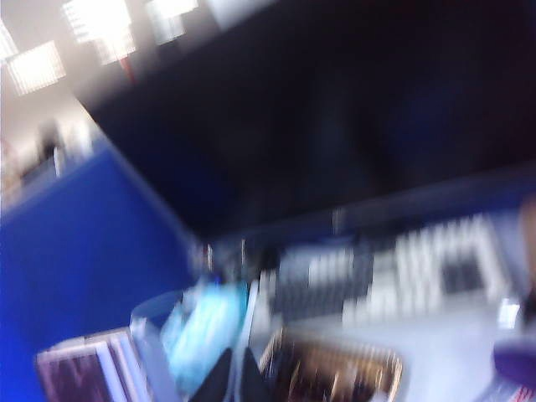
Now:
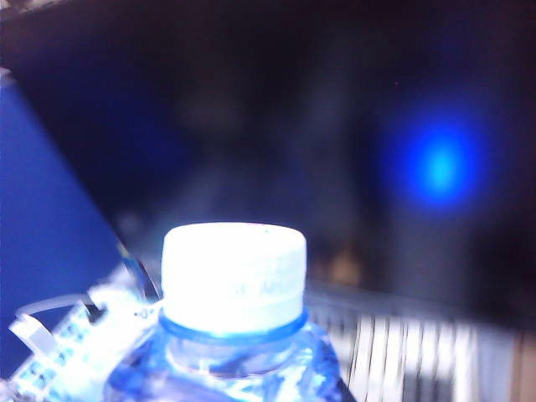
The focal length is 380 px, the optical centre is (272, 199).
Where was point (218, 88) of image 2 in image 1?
[238, 77]
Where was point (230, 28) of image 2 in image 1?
[237, 35]
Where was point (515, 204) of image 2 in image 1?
[439, 82]
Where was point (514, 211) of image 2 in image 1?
[441, 87]
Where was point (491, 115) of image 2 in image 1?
[397, 29]
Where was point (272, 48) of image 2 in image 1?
[263, 37]
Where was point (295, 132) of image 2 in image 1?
[292, 88]
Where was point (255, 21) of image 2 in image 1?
[250, 25]
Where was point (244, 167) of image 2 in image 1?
[267, 130]
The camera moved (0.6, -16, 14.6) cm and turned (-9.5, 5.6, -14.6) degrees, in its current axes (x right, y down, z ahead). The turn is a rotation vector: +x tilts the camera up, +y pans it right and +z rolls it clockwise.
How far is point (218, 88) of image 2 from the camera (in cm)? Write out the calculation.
Same point in image 1: (238, 77)
Lens distortion: small
With the camera's turn undone = (238, 77) rotated by (9.5, -5.6, 14.6) degrees = (240, -8)
Shift in y = -8 - 88 = -96 px
Pixels from centre = -8 - 199 = -207 px
Depth = (focal length * move down - pixels from centre * move ahead) / shift = (380 * (-16) - (-207) * 14.6) / (-96) = (-6080 - (-3022.2)) / (-96) = -3057.8 / (-96) = 31.9 cm
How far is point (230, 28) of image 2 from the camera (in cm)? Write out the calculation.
Same point in image 1: (237, 35)
Lens distortion: small
With the camera's turn undone = (237, 35) rotated by (9.5, -5.6, 14.6) degrees = (250, -57)
Shift in y = -57 - 28 = -85 px
Pixels from centre = -57 - 199 = -256 px
Depth = (focal length * move down - pixels from centre * move ahead) / shift = (380 * (-16) - (-256) * 14.6) / (-85) = (-6080 - (-3737.6)) / (-85) = -2342.4 / (-85) = 27.6 cm
